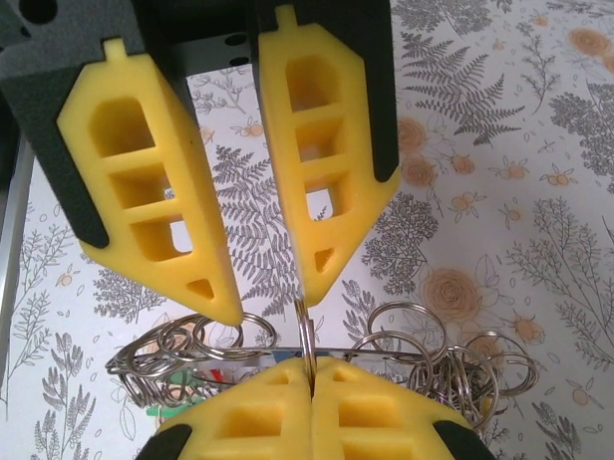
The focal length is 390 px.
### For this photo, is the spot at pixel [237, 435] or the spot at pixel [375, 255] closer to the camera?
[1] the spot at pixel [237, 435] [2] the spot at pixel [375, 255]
1

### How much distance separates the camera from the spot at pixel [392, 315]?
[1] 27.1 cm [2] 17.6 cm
1

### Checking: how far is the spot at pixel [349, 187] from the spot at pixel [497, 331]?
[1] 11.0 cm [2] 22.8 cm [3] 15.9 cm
2

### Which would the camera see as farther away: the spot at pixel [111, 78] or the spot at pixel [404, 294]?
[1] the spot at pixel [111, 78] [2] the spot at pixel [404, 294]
2

